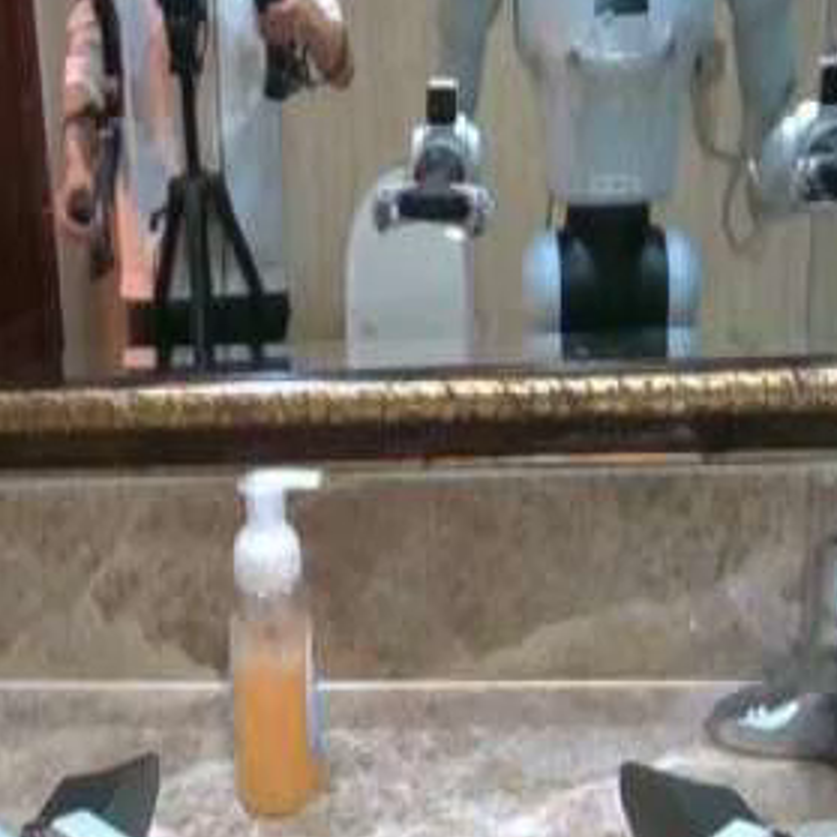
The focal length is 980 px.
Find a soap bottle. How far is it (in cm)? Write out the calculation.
Pixel: (274, 691)
Edges: (229, 642), (316, 641)
Size in the image = sqrt((316 - 229)^2 + (642 - 641)^2) = 87 px
Real size ≈ 5.1 cm
Distance from the camera = focal length * real size / size in the image = 980 * 5.1 / 87 = 57.4 cm
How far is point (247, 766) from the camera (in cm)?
57.1
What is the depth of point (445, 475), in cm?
65.4
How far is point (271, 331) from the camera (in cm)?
154.9
